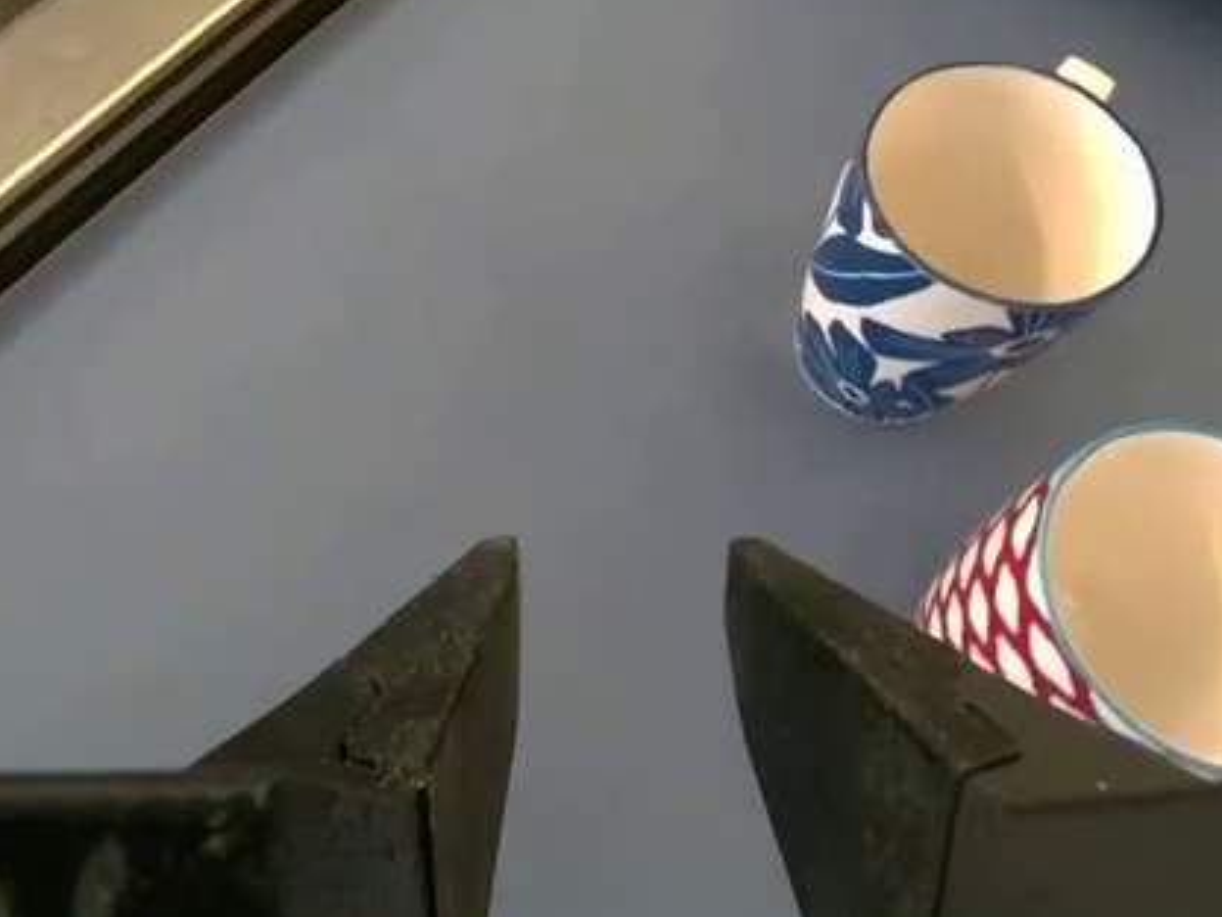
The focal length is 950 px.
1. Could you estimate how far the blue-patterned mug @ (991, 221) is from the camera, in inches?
11.8
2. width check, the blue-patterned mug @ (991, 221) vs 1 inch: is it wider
yes
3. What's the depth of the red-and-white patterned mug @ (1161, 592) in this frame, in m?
0.276
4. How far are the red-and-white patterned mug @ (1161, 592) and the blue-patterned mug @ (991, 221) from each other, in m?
0.122
